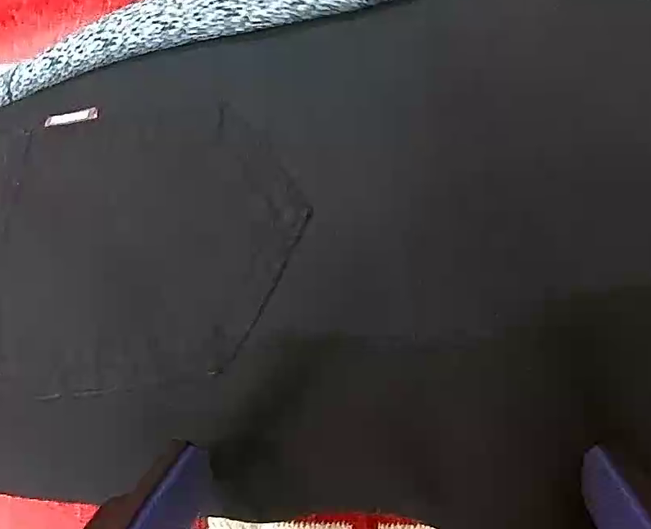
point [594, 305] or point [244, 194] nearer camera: point [594, 305]
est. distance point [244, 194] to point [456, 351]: 9.1 centimetres
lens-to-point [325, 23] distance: 20.0 centimetres
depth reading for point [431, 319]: 15.1 centimetres
